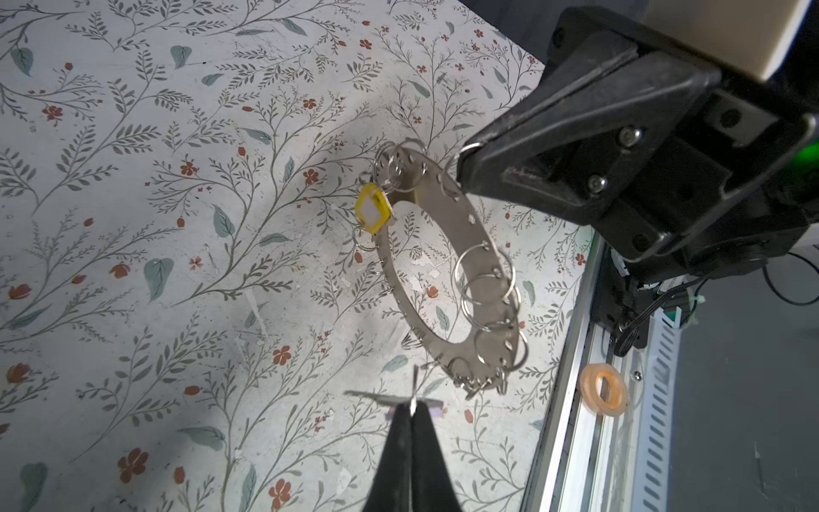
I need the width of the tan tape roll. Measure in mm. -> approx. 48 millimetres
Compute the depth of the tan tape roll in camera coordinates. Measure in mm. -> approx. 297 millimetres
